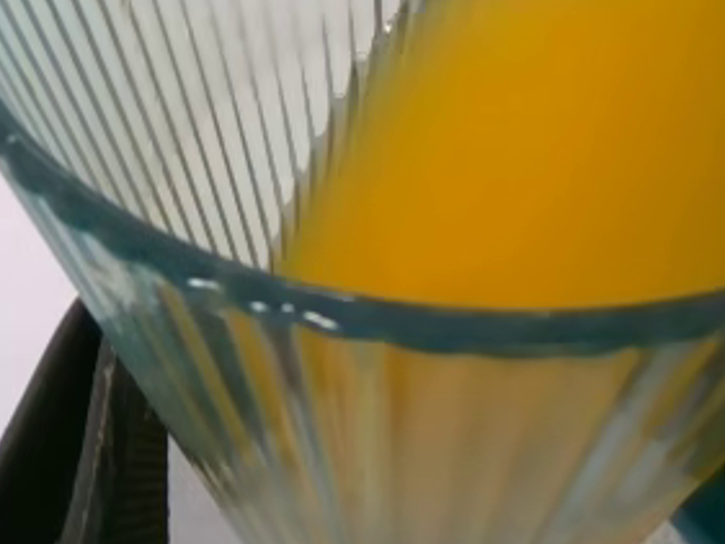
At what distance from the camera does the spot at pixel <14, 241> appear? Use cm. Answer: The depth is 50.0 centimetres.
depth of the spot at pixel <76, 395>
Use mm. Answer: That's 92 millimetres.
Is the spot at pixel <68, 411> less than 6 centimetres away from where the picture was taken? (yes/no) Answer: No
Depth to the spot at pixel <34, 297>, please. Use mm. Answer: Approximately 555 millimetres.
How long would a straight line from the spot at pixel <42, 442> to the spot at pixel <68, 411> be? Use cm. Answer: Approximately 0.5 centimetres.
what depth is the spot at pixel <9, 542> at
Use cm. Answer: Depth: 7.9 centimetres.
